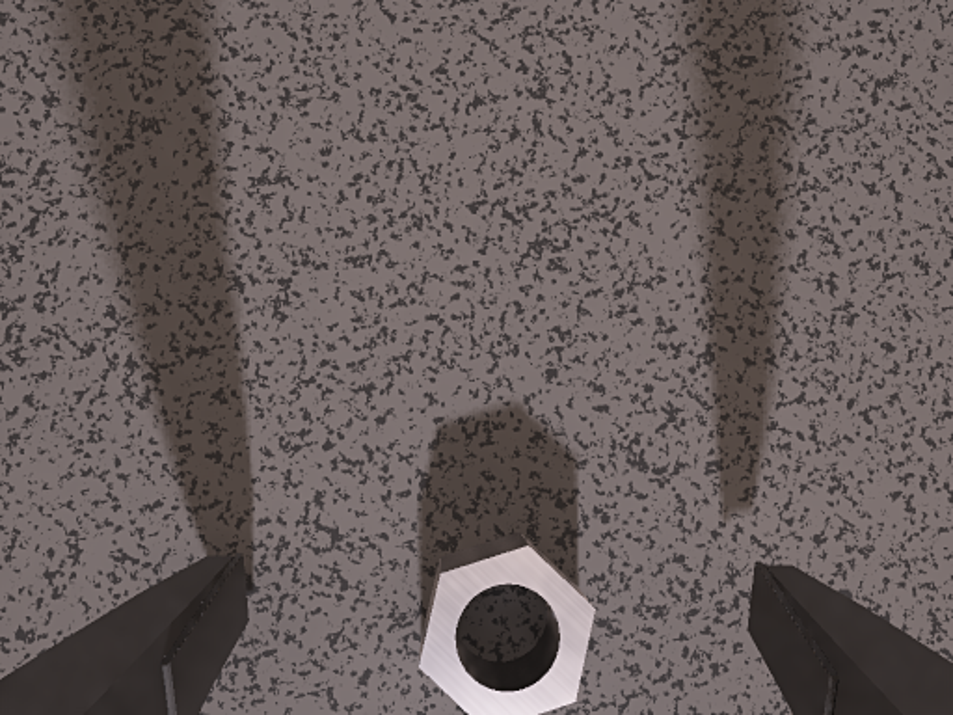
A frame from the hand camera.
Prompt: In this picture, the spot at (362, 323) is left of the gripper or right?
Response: left

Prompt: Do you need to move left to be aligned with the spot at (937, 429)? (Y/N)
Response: N

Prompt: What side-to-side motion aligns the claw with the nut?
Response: right 0.005 m

